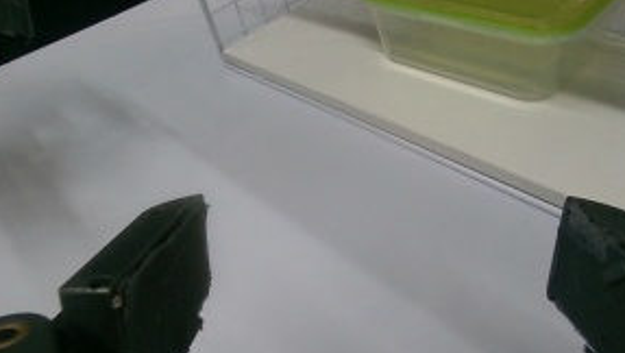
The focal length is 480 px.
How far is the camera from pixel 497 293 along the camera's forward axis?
20.6 centimetres

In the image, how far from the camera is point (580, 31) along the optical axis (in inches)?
9.22

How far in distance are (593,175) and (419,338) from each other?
4.71 inches

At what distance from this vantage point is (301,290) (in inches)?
9.04

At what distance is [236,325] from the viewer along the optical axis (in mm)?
222

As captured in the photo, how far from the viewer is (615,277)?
72 millimetres

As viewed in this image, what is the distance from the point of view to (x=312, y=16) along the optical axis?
0.430 m

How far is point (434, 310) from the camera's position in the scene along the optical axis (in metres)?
0.206

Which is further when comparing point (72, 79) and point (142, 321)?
point (72, 79)

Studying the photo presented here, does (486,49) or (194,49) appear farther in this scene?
(194,49)

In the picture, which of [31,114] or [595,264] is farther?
[31,114]

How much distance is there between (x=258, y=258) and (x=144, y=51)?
1.039ft

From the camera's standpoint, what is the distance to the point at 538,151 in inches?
9.72

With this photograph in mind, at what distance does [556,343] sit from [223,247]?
6.71 inches

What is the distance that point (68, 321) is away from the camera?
0.067 meters

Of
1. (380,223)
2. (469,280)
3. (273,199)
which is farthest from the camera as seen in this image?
(273,199)

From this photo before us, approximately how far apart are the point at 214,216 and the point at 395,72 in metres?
0.159

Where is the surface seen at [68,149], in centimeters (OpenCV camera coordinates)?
(-18.7, -2.0, 37.3)

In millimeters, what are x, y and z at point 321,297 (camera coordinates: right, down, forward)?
(4, 58, 224)

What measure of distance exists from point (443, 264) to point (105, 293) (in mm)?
186

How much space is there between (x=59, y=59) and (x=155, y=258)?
1.681 ft

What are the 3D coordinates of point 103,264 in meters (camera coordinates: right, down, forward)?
(-0.031, 0.013, 0.071)

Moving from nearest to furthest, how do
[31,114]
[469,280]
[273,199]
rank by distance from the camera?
[469,280] → [273,199] → [31,114]
